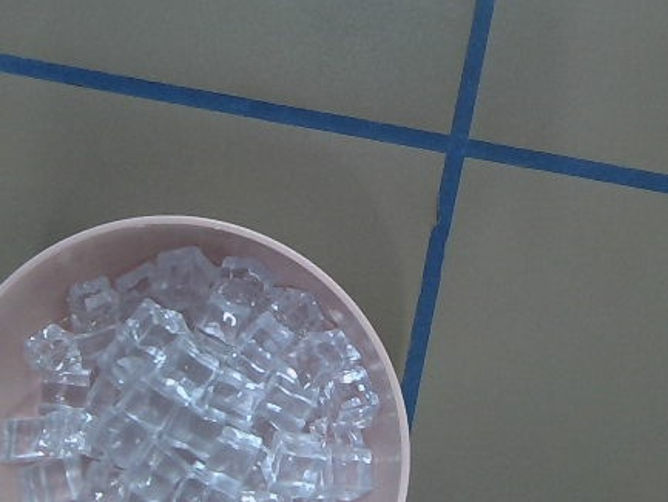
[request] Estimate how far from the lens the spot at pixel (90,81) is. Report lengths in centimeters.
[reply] 39.1 centimeters
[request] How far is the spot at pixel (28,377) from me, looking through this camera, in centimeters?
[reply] 34.7 centimeters
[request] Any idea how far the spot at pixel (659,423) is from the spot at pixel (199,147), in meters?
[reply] 0.295 meters
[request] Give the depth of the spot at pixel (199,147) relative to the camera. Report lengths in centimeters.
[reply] 39.2 centimeters
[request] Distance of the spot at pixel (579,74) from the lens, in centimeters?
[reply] 39.2 centimeters
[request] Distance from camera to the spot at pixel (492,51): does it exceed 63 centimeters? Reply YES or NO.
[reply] NO
